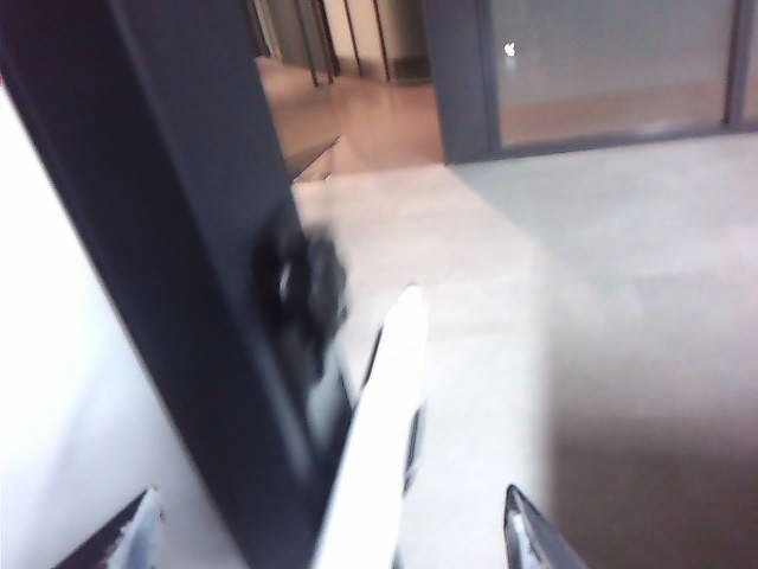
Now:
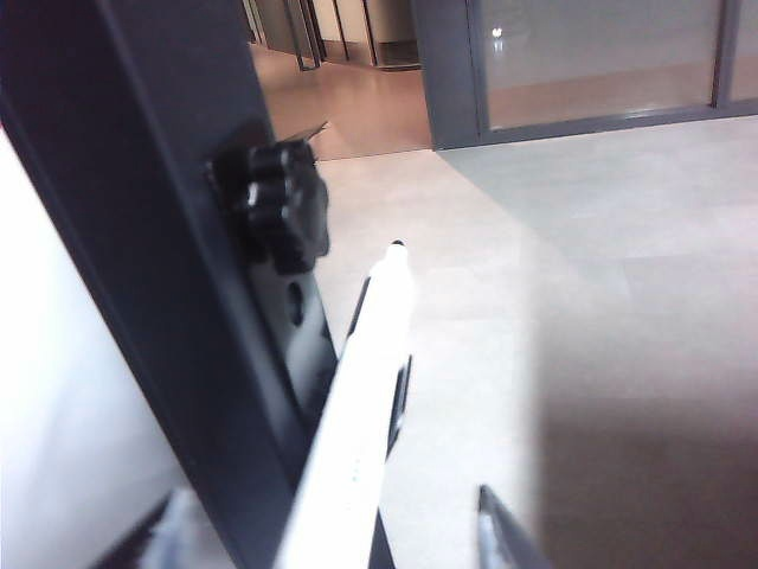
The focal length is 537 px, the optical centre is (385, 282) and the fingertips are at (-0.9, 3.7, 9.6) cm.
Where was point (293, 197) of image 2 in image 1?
[316, 285]
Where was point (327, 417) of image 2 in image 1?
[345, 469]
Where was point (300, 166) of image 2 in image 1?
[323, 257]
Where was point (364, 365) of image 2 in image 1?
[380, 413]
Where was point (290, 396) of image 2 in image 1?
[311, 446]
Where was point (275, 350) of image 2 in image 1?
[299, 406]
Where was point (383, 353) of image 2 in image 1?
[398, 399]
